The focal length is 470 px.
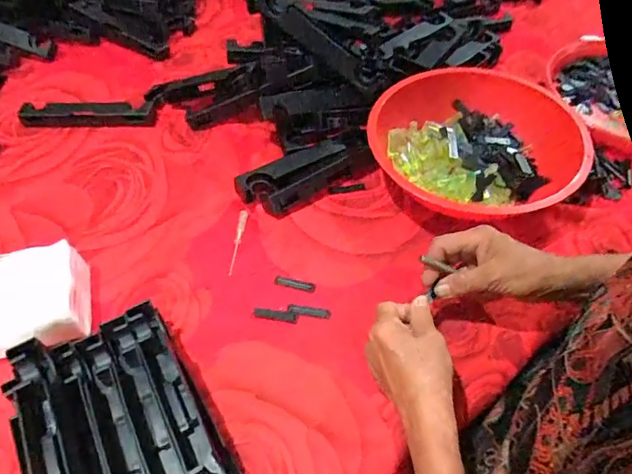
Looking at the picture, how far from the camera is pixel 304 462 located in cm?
39.3

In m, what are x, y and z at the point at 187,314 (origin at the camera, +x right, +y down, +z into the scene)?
(-0.136, 0.082, 0.492)

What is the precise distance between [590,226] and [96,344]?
549 mm

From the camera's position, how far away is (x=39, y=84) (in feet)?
2.631

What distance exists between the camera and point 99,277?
20.49 inches

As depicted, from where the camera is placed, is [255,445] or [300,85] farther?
[300,85]

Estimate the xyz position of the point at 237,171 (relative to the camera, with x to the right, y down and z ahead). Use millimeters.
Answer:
(-104, -86, 613)

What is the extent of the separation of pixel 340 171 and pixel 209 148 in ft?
0.646

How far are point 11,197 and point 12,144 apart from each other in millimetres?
127

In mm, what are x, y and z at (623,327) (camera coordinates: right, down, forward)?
(182, 54, 276)

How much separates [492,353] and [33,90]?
814 mm

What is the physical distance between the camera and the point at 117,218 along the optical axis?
1.903ft

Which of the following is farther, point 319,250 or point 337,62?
point 337,62

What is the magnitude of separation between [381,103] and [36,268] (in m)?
0.435

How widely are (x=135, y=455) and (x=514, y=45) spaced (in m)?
0.813

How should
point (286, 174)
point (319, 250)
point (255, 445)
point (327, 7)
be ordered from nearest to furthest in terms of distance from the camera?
point (255, 445) < point (319, 250) < point (286, 174) < point (327, 7)

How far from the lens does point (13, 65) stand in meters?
0.801

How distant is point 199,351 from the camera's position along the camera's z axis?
464 millimetres

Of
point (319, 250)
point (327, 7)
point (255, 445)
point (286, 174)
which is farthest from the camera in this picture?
point (327, 7)

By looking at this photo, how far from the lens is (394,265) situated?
0.521 metres

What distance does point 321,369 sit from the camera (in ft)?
1.469

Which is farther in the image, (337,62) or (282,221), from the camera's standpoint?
(337,62)

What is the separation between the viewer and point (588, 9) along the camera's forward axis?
0.848m
